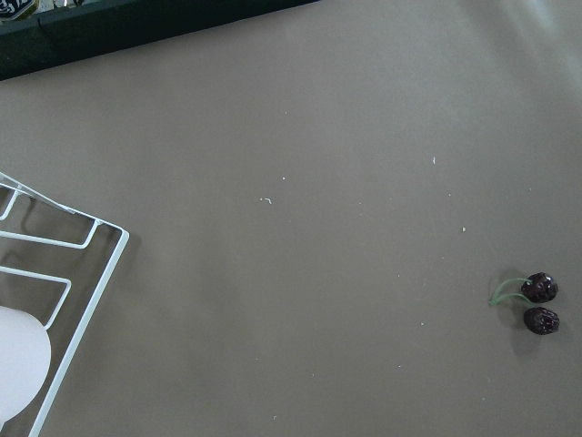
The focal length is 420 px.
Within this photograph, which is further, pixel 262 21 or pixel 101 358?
pixel 262 21

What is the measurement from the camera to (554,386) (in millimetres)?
365

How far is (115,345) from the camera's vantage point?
357 mm

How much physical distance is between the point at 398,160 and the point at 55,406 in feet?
1.208

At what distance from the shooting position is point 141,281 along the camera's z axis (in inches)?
14.57

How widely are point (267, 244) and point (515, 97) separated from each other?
29.2 cm

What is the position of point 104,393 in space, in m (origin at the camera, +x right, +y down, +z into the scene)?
(-0.154, 0.142, 0.347)

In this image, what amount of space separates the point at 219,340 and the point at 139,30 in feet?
0.998

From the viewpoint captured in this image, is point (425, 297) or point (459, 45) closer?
point (425, 297)

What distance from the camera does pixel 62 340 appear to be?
13.97 inches

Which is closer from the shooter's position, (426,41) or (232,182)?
(232,182)

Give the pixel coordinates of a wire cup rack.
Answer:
(55,273)

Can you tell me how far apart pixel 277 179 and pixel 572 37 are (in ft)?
1.165

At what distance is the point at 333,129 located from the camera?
41.2cm

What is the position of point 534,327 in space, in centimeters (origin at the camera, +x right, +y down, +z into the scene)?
(20.6, 9.0, 35.8)

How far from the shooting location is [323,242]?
385 mm

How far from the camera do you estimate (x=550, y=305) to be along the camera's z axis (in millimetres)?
381

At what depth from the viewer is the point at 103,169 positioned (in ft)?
1.287
